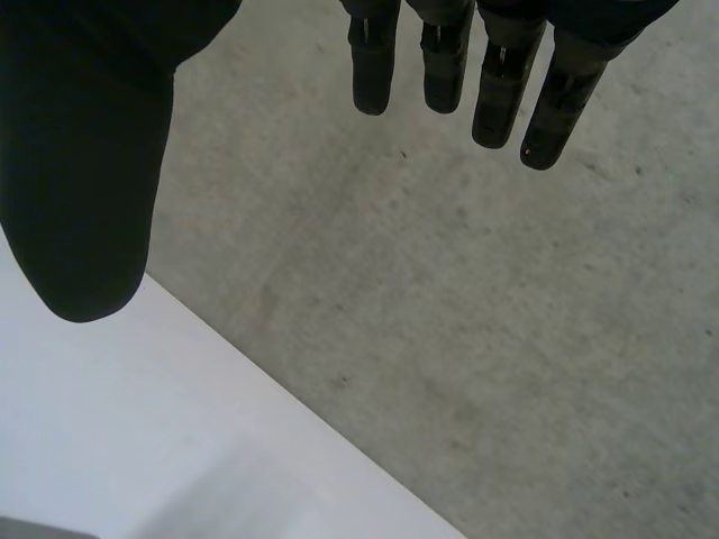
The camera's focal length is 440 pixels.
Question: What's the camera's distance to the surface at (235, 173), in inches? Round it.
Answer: It's roughly 30 in from the lens.

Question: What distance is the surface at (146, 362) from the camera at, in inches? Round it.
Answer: The camera is 23 in from the surface at (146, 362).

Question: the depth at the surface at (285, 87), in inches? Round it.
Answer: About 29 in from the camera.

